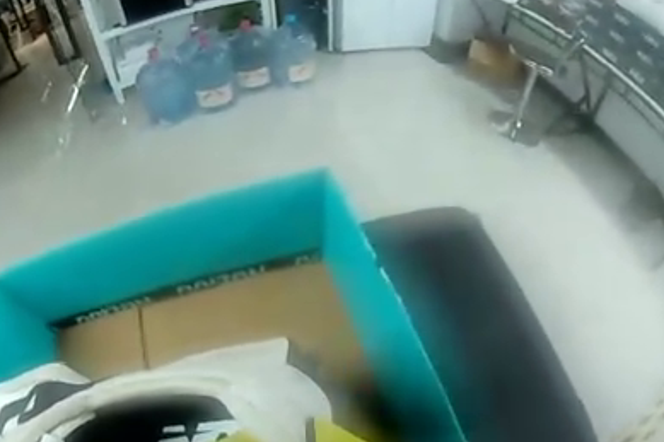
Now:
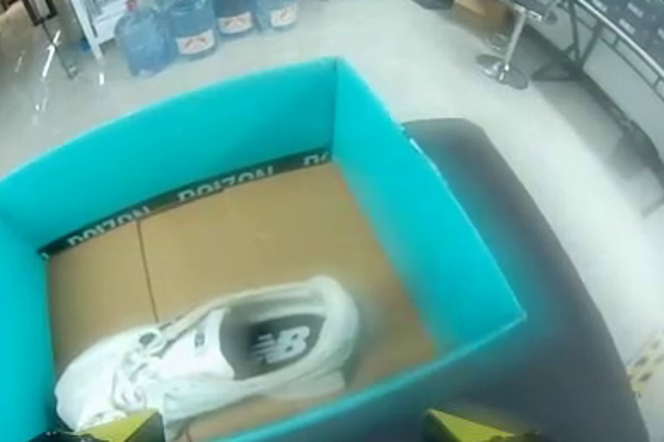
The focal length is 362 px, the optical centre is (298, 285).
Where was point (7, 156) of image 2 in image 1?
[27, 192]
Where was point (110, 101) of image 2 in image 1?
[130, 147]
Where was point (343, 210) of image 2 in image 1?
[329, 312]
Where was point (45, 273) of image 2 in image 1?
[54, 345]
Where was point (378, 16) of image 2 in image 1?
[393, 72]
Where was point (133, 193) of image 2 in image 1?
[135, 285]
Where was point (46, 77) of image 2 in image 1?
[70, 115]
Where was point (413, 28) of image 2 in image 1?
[428, 85]
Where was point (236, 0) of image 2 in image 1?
[254, 55]
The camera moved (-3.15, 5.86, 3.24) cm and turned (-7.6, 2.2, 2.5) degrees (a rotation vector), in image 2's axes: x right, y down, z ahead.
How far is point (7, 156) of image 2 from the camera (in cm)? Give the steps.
Match in image 1: (27, 192)
Lens distortion: too large to triangulate
Depth by eye ≈ 158.8 cm
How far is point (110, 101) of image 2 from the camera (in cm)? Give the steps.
Match in image 1: (130, 147)
Lens distortion: too large to triangulate
Depth by eye ≈ 166.5 cm
